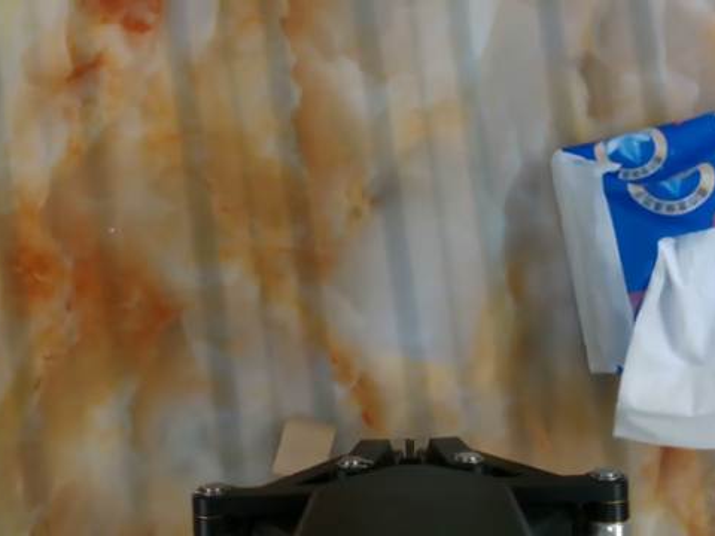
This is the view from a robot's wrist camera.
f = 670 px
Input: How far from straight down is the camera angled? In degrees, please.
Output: 4
